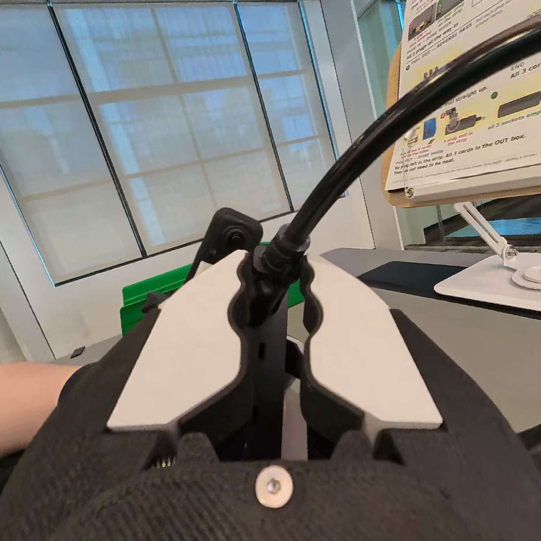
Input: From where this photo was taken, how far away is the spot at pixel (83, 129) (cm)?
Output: around 256.0 centimeters
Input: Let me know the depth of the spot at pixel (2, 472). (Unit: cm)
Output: around 27.7 centimeters
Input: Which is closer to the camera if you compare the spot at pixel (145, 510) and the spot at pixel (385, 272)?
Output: the spot at pixel (145, 510)
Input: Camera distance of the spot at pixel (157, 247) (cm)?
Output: around 283.9 centimeters
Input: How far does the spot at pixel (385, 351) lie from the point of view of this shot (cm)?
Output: around 7.9 centimeters
